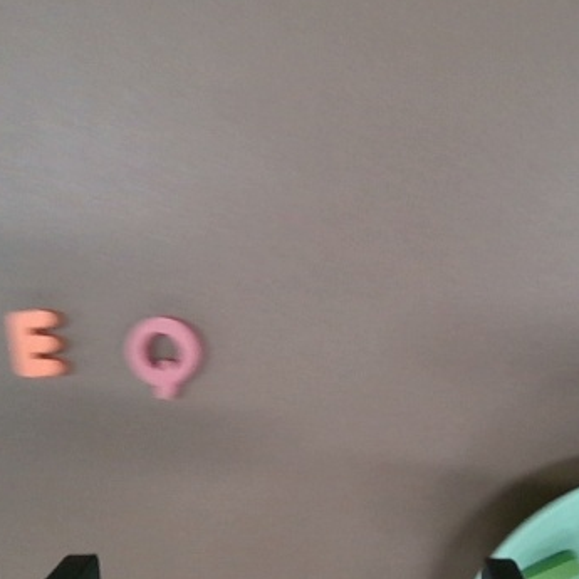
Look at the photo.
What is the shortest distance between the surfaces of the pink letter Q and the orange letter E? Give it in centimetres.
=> 3
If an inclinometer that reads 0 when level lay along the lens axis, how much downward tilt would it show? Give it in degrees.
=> 82
